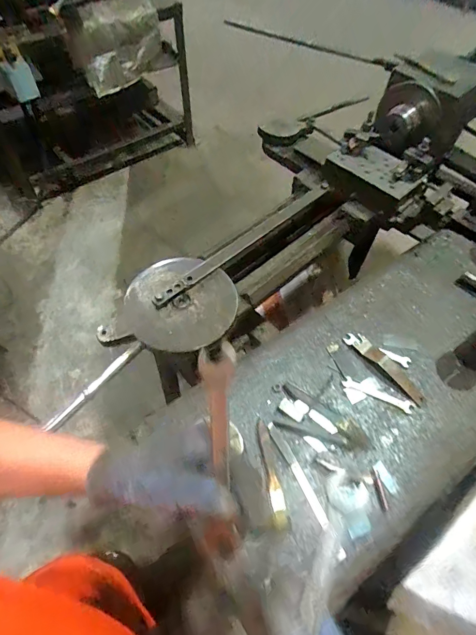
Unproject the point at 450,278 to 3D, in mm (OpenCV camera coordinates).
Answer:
(421, -77, 754)

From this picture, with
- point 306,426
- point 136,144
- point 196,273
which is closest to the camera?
point 306,426

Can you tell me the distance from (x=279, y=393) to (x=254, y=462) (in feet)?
0.366

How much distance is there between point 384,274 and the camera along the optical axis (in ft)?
2.454

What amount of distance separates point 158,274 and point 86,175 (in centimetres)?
189.5

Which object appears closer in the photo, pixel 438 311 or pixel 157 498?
pixel 157 498

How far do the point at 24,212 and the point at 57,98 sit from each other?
611 millimetres

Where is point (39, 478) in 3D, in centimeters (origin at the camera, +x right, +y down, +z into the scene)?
(-16.4, 13.3, 31.3)

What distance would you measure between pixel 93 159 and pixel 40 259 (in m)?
0.729

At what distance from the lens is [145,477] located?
0.251 metres

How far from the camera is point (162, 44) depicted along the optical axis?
215.1 cm

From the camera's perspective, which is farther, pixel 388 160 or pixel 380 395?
pixel 388 160

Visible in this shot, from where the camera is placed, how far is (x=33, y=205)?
2.037 m

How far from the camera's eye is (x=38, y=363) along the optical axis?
1630mm

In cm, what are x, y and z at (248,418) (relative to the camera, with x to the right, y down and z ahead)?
(1.6, 15.2, 57.2)

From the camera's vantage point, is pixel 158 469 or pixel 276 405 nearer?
pixel 158 469

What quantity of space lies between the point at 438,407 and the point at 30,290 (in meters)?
1.722

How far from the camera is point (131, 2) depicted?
1678 millimetres

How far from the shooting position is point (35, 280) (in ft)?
5.776

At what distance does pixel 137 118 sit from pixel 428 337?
2.201 m

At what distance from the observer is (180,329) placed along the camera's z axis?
0.615 metres

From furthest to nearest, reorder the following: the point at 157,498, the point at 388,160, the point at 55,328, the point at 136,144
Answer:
the point at 136,144, the point at 55,328, the point at 388,160, the point at 157,498

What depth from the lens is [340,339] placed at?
0.661 metres
